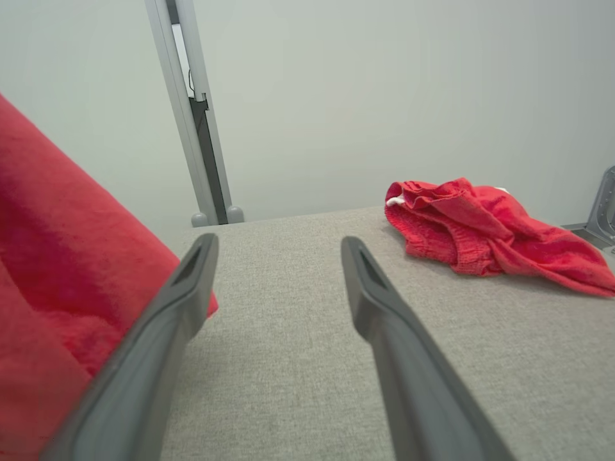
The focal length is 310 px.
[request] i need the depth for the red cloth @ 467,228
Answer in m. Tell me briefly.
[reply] From the lens, the red cloth @ 467,228 is about 0.255 metres away.
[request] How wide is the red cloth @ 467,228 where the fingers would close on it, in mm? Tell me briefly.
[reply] To grasp the red cloth @ 467,228, the gripper must open about 65 millimetres.
